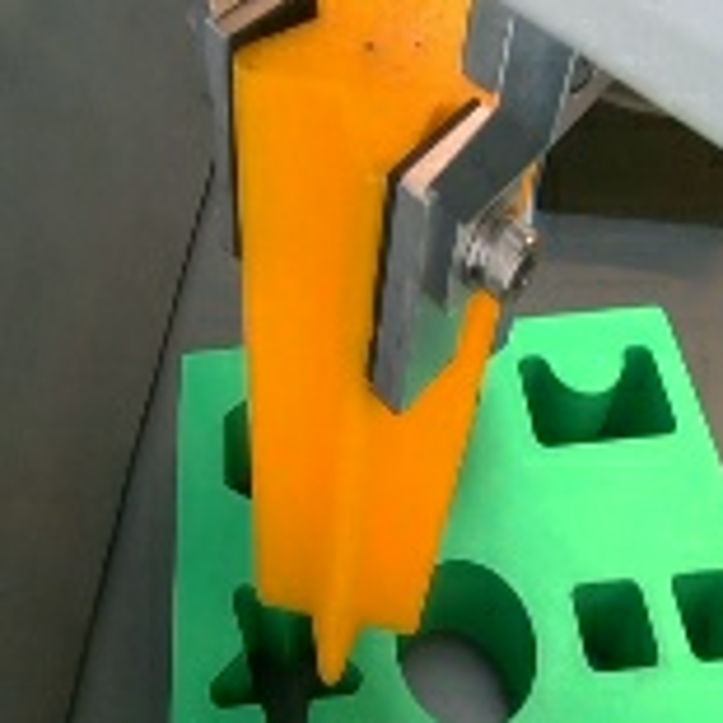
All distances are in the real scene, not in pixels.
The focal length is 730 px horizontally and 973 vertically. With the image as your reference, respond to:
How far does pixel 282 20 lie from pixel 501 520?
20.6 cm

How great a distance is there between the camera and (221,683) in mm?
271

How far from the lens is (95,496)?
1.118 feet

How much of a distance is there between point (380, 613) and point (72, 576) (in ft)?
0.581

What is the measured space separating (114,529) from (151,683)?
0.063 meters

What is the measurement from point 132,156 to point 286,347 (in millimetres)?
304

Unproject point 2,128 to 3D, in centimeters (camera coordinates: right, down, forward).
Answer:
(-18.0, -8.8, 35.5)

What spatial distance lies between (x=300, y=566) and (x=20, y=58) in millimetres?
292

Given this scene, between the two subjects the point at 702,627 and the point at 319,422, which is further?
the point at 702,627

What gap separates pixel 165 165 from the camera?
44.1 cm

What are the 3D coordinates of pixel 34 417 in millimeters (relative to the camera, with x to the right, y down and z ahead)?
(-152, 19, 325)

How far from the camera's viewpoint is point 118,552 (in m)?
0.344

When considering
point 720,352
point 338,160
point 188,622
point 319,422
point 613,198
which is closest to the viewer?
point 338,160

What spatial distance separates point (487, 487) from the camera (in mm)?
311

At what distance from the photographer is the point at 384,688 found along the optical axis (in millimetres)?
267

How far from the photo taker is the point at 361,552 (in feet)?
0.629

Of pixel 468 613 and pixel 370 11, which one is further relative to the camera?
pixel 468 613

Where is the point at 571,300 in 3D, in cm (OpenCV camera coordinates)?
(11.8, -2.5, 43.4)

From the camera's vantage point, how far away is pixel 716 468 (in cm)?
32.0

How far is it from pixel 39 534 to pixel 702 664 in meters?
0.273

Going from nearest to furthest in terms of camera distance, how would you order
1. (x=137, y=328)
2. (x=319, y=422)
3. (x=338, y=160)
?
(x=338, y=160), (x=319, y=422), (x=137, y=328)

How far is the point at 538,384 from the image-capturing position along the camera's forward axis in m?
0.353

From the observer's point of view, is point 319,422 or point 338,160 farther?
point 319,422
